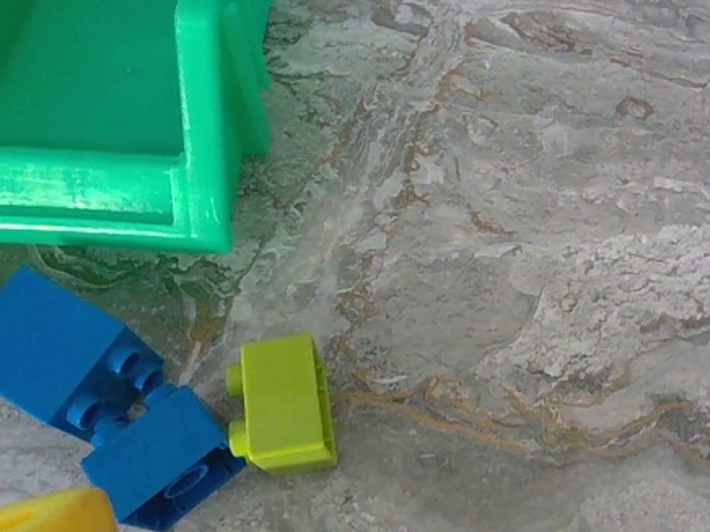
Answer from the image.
the tabletop located at <634, 210> or the lime lego located at <285, 402> nearer camera - The lime lego
pixel <248, 391> or pixel <438, 186> nearer camera - Pixel <248, 391>
pixel <696, 222> or pixel <259, 0> nearer camera - Pixel <696, 222>
pixel <572, 77> or pixel <670, 222> nearer camera - Pixel <670, 222>
depth of pixel <92, 467> - 16.5 cm
distance the lime lego located at <285, 402> to pixel <259, 0> - 16.5 cm
measured distance pixel <572, 77> to the tabletop located at <634, 210> - 6.5 cm
3D distance between pixel <92, 467> and pixel <438, 186> - 14.1 cm
